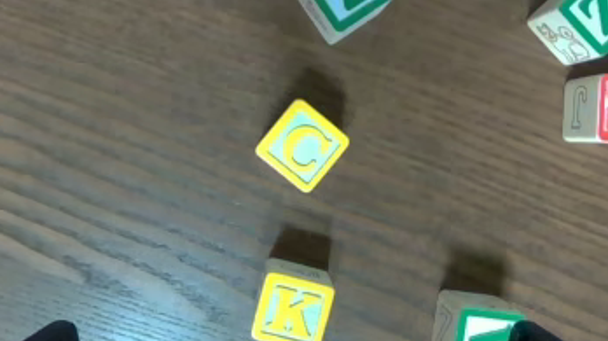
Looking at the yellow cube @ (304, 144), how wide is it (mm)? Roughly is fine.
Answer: Looks like 29 mm.
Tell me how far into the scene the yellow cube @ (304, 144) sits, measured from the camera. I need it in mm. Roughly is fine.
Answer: About 241 mm.
